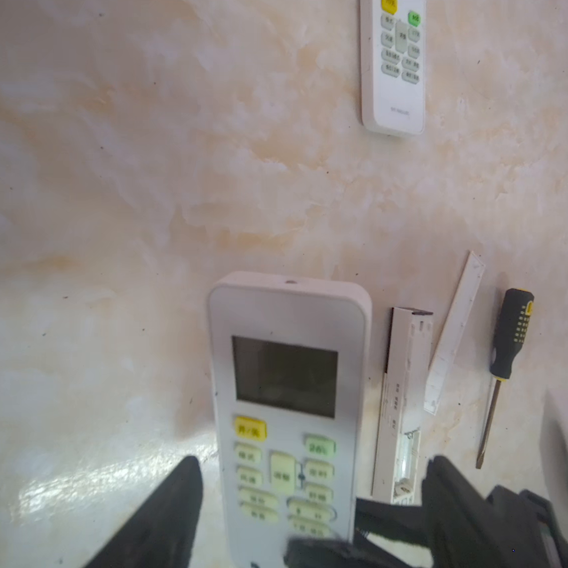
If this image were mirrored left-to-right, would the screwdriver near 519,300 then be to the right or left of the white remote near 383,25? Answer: Left
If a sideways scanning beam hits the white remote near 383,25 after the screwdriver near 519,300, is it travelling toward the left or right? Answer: Left
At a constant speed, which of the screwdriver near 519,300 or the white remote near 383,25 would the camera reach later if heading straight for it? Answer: The screwdriver
